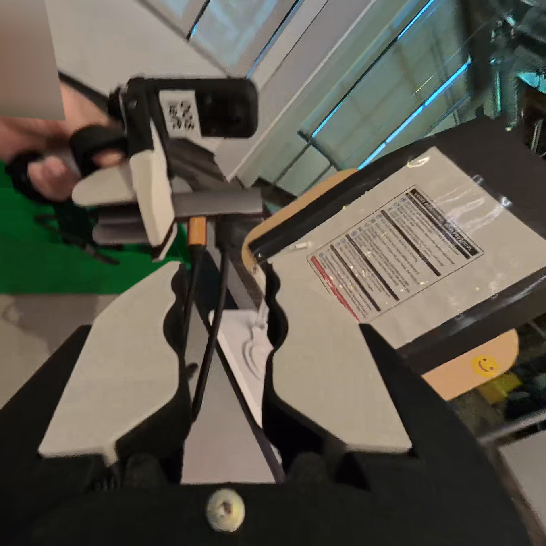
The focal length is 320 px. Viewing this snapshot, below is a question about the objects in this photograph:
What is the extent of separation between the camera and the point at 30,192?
8.78 inches

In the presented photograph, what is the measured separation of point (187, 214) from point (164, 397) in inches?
5.83

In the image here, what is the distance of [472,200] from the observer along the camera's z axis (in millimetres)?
457

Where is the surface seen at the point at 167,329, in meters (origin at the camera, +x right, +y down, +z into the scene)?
(-0.031, 0.017, 0.090)

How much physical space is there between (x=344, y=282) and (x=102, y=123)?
1.187 ft

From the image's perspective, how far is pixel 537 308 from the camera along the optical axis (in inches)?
16.03

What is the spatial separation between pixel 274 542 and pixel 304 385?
3.4 cm

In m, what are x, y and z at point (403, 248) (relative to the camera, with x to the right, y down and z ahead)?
(0.169, -0.031, 0.466)

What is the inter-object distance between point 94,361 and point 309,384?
53 millimetres

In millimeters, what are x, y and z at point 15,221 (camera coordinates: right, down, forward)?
(-353, -69, 400)

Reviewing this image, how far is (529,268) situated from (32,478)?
49.0 cm

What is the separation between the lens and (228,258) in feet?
0.660

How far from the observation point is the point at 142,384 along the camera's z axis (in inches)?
2.80

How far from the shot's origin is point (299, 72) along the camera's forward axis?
3.189 m

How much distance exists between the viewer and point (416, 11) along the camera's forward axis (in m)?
3.842

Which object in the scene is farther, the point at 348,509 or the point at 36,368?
the point at 36,368

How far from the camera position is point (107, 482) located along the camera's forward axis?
0.059 m

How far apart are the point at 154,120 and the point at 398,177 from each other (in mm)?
373

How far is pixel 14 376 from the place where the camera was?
0.948 ft
